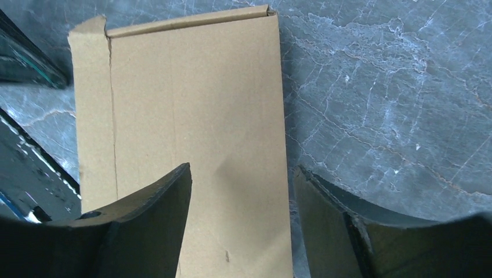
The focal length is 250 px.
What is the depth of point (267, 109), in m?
0.17
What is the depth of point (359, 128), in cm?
19.3
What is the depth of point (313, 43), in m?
0.20
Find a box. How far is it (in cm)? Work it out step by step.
Pixel: (197, 116)
Edges: (78, 154), (284, 140)
Size in the image = sqrt((284 - 78)^2 + (154 - 140)^2) = 206 px
Real size: about 16.0 cm
Depth = focal length * real size / size in the image = 250 * 16.0 / 206 = 19.4 cm
